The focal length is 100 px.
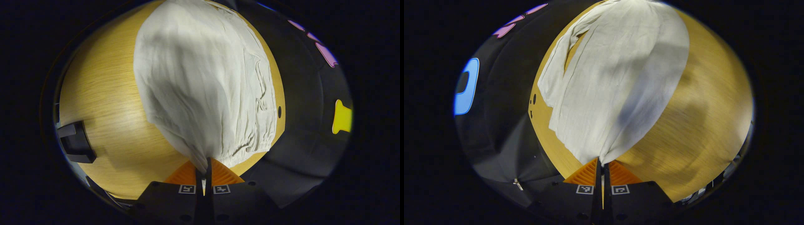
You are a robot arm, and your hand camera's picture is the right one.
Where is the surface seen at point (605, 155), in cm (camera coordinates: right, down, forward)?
(0.1, 6.3, 12.5)

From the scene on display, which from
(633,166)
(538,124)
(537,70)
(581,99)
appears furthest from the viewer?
(537,70)

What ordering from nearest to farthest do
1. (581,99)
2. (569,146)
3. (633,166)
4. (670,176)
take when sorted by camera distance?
(670,176) → (633,166) → (581,99) → (569,146)

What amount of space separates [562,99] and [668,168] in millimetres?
228

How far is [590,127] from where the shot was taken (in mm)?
152

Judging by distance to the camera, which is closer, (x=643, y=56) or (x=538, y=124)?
(x=643, y=56)

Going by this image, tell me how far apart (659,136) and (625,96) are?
0.213 ft

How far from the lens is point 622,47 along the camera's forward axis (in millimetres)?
114

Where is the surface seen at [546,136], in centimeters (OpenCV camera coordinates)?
(-19.3, 8.5, 28.9)

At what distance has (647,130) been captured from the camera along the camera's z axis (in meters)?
0.104

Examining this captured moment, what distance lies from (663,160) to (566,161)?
8.46 inches

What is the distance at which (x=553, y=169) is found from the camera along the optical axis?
51.8 cm

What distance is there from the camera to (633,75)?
107mm

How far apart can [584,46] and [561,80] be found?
10.8 cm

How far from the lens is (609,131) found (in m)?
0.129

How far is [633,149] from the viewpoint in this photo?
11.2 cm

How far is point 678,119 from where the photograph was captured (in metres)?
0.081

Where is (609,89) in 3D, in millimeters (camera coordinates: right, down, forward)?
(8, -38, 130)

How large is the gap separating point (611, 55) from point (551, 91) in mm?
202

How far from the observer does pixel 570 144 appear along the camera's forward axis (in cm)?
18.8

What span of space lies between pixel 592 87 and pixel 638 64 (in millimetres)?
79

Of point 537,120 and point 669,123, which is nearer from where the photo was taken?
point 669,123

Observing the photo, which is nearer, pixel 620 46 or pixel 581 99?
pixel 620 46
